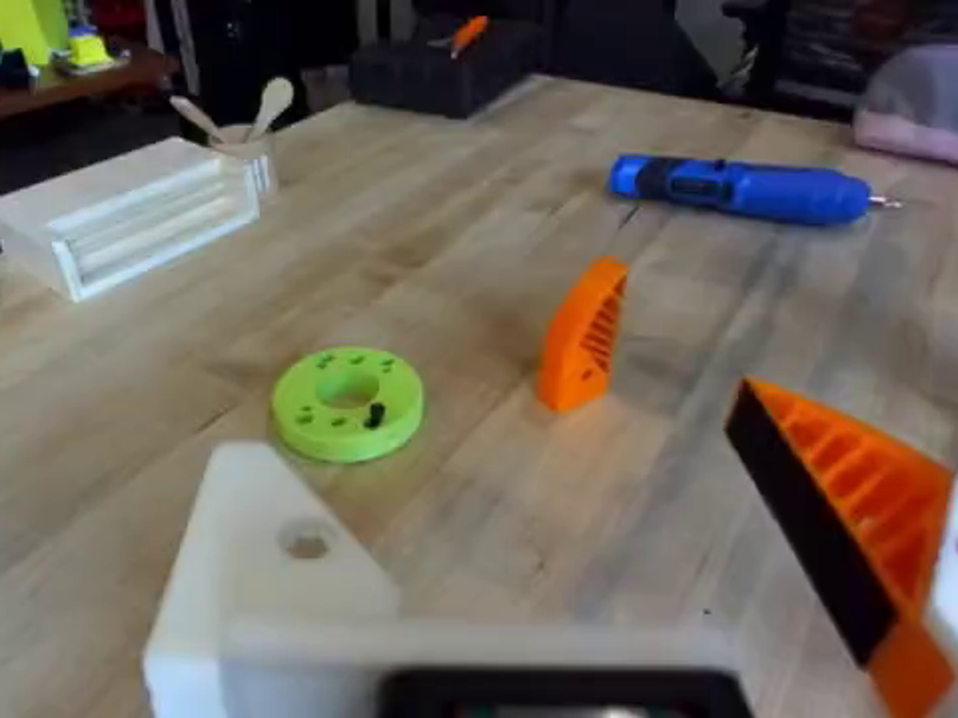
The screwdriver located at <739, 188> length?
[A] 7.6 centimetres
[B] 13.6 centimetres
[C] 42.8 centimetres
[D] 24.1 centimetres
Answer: D
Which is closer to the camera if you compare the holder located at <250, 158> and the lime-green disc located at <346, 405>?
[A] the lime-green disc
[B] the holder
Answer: A
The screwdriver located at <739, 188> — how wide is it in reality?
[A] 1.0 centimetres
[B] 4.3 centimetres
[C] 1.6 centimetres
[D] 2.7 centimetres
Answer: B
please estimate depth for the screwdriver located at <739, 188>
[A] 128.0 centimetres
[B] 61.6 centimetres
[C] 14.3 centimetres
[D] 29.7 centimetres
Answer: B
